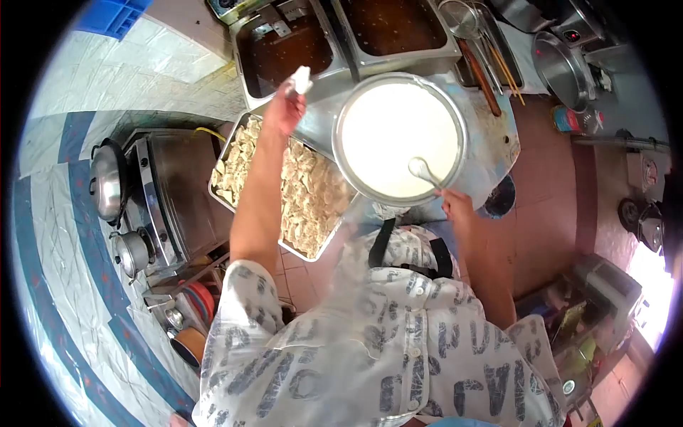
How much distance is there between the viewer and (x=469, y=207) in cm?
43.3

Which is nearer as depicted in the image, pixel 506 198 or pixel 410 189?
pixel 410 189

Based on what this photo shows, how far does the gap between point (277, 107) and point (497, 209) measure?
1221 mm

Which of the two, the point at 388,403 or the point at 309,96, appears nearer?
the point at 388,403

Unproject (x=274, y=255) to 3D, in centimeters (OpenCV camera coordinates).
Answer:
(-12.8, 5.5, 37.1)

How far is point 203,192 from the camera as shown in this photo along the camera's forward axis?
118.1 cm

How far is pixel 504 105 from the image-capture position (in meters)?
0.525

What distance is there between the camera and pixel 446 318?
25.9 centimetres

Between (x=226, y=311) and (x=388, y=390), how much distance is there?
211 millimetres

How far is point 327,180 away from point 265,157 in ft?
0.975

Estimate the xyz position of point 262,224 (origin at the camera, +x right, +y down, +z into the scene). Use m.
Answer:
(-0.143, 0.000, 0.354)

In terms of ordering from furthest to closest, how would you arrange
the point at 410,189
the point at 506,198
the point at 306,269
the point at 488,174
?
the point at 306,269 > the point at 506,198 > the point at 410,189 > the point at 488,174

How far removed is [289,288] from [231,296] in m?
1.556

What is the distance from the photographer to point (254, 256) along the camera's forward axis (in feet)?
1.118

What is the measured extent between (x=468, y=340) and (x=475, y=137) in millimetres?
628

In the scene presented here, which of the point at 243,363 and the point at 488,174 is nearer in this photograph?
the point at 243,363

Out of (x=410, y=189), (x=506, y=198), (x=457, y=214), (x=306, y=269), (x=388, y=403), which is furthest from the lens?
(x=306, y=269)

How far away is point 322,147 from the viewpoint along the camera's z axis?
25.61 inches

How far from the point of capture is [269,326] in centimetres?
23.9

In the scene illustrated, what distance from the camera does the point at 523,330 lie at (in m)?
0.259

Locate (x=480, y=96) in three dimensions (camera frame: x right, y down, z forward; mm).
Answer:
(450, -433, 538)

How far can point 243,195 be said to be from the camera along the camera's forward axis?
13.94 inches

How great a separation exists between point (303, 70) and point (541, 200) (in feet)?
6.731
